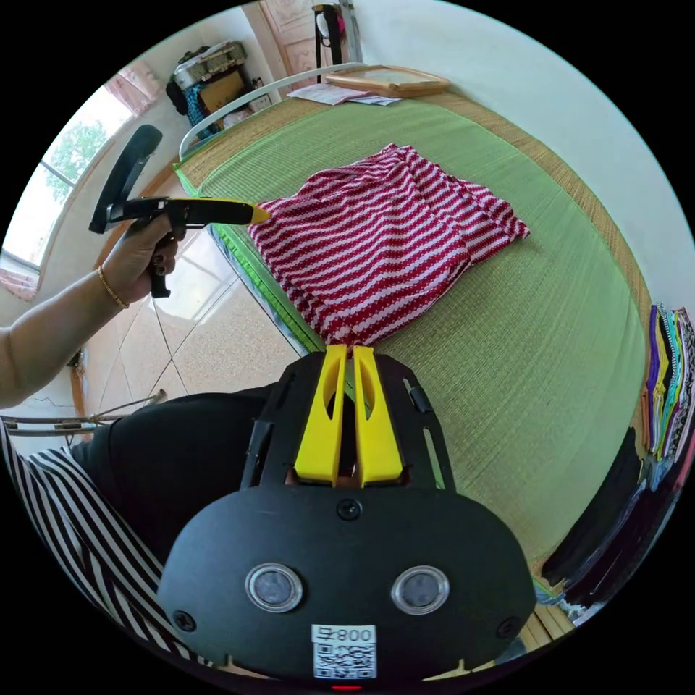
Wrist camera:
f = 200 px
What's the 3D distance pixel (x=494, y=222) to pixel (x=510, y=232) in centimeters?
I'd say 4.3 cm.

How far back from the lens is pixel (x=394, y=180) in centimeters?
Maybe 34.2 cm.

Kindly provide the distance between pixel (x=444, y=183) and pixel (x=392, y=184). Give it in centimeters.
roughly 12.1 cm

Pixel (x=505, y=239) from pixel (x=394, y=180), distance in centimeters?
Roughly 26.9 cm.

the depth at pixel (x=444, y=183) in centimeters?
I'd say 32.6 cm.

